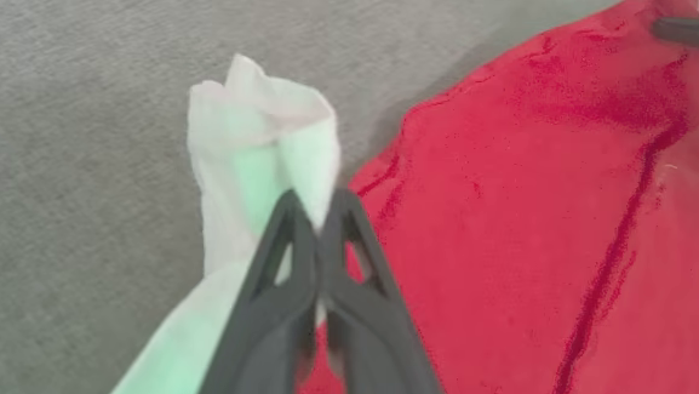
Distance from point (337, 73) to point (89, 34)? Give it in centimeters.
Straight line: 11.0 cm.
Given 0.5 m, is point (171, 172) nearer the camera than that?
Yes.
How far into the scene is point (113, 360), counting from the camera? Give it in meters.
It's about 0.190 m away.
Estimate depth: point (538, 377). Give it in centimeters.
Looks like 27.9 cm.
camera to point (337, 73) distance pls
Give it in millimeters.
Roughly 275 mm.
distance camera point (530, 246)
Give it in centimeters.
29.6 cm.
